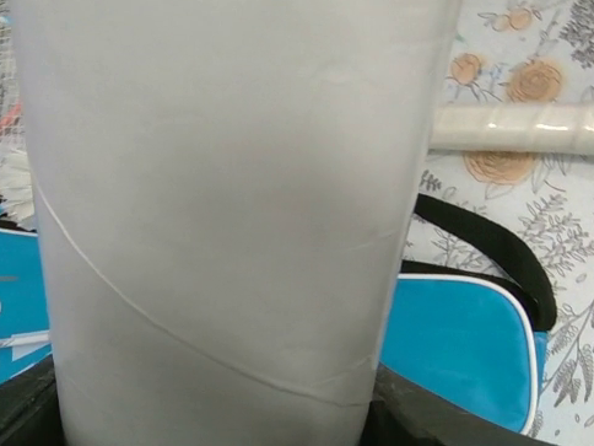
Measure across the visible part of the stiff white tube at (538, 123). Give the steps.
True size: about 2.5 cm
Endpoints: (538, 105), (540, 153)
Size in the image = sqrt((540 - 538)^2 + (153 - 105)^2) = 48 px
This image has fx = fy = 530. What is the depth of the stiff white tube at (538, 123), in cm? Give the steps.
Depth = focal length * true size / size in the image = 530 * 2.5 / 48 = 27.6 cm
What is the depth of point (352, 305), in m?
0.070
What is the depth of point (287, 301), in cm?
6.6
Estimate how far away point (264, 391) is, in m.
0.071
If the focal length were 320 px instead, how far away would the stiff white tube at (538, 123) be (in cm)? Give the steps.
Depth = focal length * true size / size in the image = 320 * 2.5 / 48 = 16.7 cm
